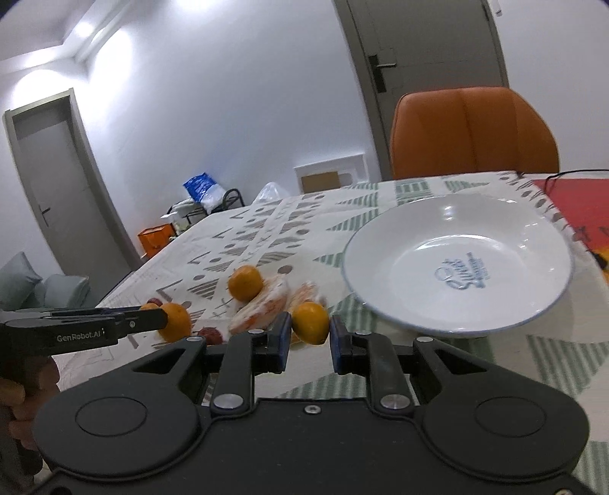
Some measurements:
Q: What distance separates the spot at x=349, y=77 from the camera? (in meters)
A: Around 1.398 meters.
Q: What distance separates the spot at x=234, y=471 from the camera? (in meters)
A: Around 0.036 meters.
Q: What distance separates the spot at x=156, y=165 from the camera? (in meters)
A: Around 2.065 meters.
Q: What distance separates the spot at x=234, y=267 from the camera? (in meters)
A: Around 0.355 meters.
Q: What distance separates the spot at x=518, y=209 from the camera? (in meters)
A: Around 0.235 meters.
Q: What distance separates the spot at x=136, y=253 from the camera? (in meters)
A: Around 2.514 meters.
